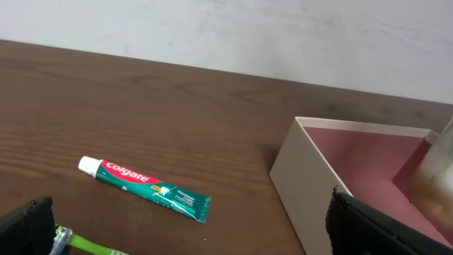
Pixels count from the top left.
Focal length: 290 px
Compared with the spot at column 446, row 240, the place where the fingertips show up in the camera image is higher.
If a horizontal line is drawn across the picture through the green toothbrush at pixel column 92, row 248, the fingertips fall above it.
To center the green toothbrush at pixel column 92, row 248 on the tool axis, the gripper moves 8 cm left and 14 cm down.
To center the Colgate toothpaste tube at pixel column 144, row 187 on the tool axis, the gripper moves 4 cm left and 13 cm down.
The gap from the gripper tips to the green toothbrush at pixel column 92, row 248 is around 19 cm.
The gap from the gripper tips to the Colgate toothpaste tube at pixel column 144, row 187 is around 21 cm.
